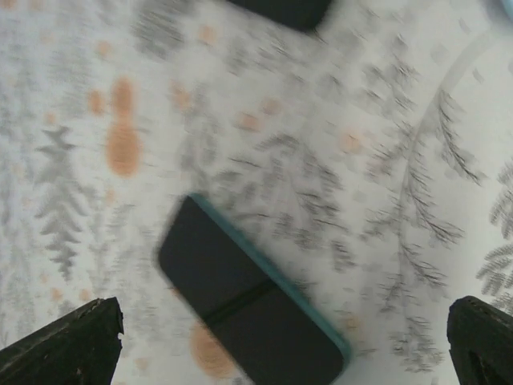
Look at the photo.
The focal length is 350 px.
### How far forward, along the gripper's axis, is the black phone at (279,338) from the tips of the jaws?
0.075 metres

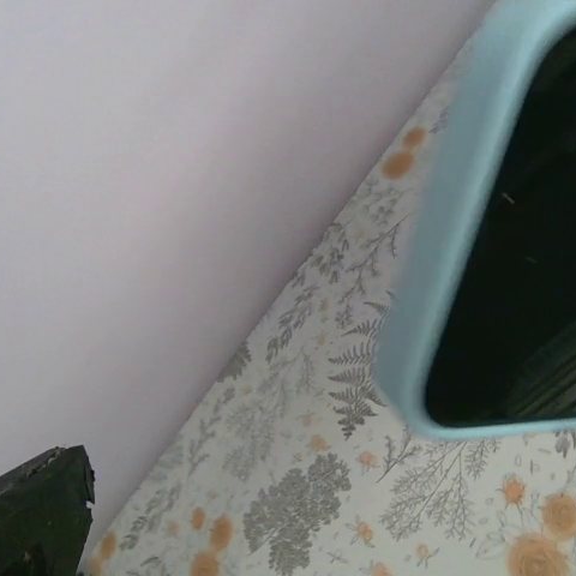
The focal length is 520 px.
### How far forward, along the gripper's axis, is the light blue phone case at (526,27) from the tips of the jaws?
0.006 metres

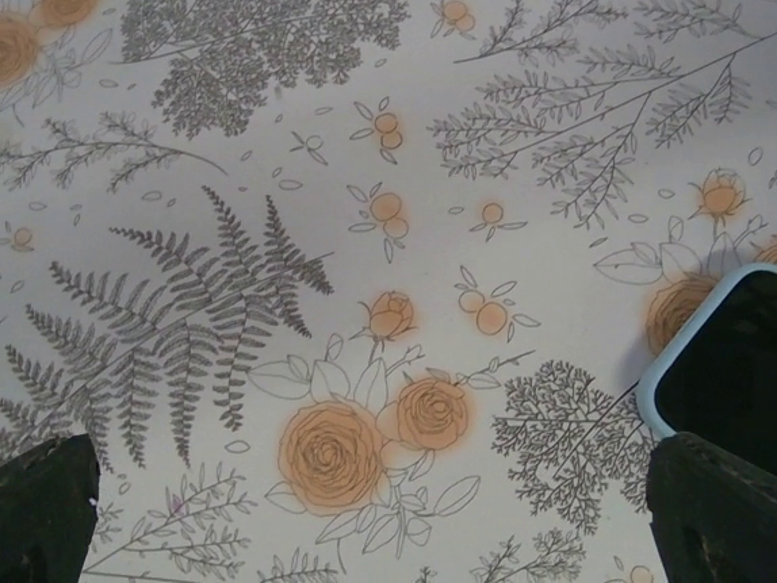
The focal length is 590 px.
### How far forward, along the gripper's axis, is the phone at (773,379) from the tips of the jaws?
0.096 metres

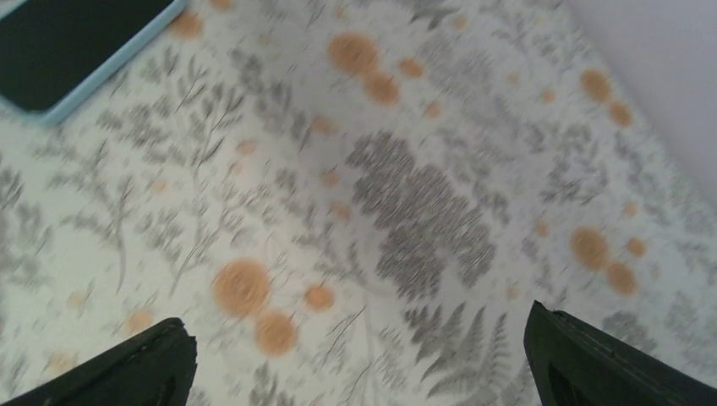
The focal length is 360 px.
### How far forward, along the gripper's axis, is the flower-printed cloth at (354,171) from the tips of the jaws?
0.210 metres

